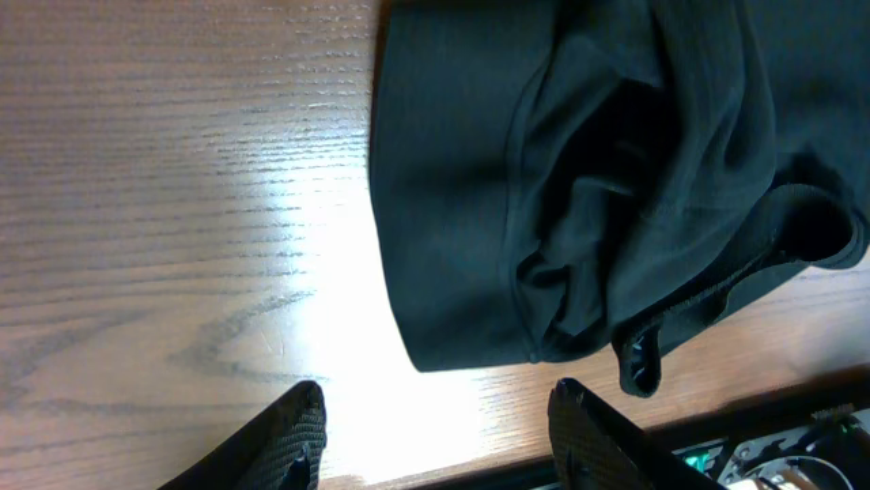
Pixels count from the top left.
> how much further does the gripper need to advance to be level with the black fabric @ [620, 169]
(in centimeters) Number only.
10.7
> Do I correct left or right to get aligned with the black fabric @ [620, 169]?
right
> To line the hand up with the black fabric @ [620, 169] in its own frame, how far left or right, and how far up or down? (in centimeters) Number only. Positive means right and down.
7.6, -2.0
